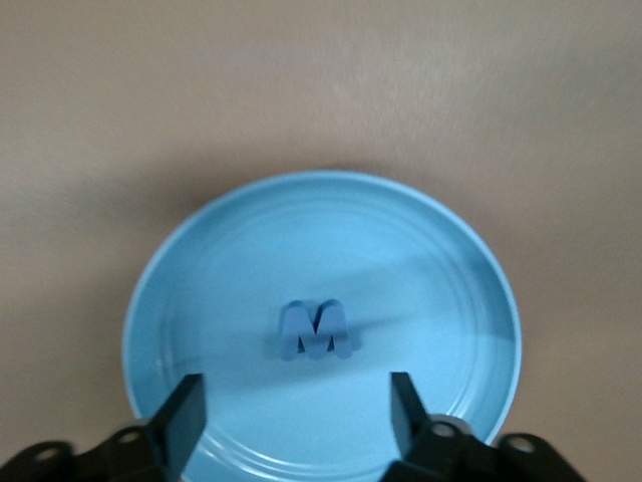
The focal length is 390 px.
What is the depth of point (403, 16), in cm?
18.0
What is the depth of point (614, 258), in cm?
20.8
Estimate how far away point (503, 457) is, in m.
0.098
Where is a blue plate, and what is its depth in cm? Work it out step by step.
Location: (417, 286)
Opposite edges: (126, 326), (519, 326)
Span in pixels = 519 - 126 = 393 px
Real span ≈ 19.0 cm
Depth = focal length · real span / span in pixels = 390 · 19.0 / 393 = 18.9 cm
